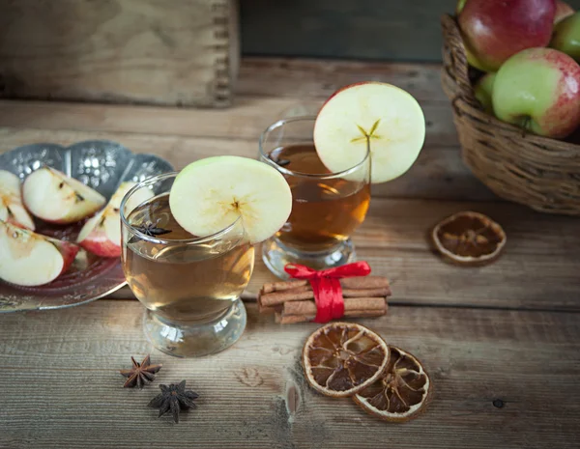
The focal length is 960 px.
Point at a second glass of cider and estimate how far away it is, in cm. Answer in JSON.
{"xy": [313, 200], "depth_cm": 58.3}
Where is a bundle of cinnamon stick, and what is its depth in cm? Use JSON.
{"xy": [304, 305], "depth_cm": 57.9}
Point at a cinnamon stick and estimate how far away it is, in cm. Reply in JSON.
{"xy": [310, 294], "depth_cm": 58.3}
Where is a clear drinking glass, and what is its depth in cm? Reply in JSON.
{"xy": [183, 273], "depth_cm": 52.5}
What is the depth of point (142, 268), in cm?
52.9
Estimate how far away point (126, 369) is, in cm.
55.4
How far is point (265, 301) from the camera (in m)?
0.584
